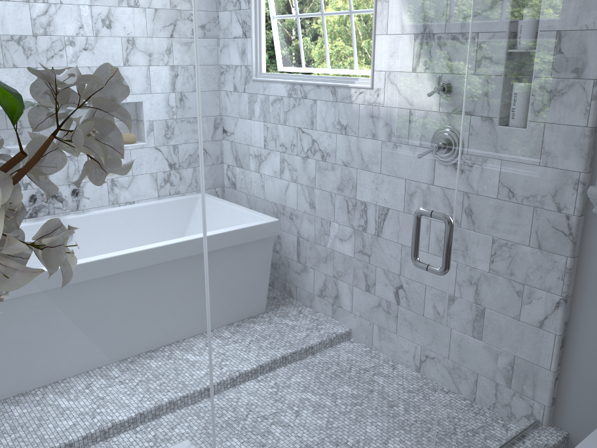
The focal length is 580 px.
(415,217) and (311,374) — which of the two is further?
(311,374)

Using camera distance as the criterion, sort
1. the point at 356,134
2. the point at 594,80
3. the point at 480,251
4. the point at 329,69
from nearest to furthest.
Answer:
the point at 594,80 < the point at 480,251 < the point at 356,134 < the point at 329,69

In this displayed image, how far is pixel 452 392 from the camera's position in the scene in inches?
152

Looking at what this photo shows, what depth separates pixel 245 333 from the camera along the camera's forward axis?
155 inches

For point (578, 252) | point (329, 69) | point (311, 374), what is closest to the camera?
point (578, 252)

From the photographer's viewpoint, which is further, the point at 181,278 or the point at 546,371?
the point at 181,278

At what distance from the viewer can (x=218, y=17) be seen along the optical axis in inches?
214

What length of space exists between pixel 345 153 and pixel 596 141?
8.20ft

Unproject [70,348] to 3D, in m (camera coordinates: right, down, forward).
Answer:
(-1.48, 0.81, 3.76)

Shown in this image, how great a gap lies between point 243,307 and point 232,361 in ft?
1.80

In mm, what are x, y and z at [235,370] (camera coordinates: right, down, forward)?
(-387, 900, 3557)

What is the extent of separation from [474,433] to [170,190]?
301 cm

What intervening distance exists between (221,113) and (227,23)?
2.80 ft

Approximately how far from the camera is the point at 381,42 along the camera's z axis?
15.2 ft

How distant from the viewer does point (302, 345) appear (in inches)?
149

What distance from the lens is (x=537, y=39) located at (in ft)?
14.7

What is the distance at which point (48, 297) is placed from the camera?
3840mm

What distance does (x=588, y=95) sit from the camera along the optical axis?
80.1 inches

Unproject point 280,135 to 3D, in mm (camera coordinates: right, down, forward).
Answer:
(-152, -736, 4825)

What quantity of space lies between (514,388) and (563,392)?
6.09 feet

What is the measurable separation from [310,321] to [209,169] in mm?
1778

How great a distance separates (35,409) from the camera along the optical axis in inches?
138

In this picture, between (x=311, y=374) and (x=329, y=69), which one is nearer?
(x=311, y=374)
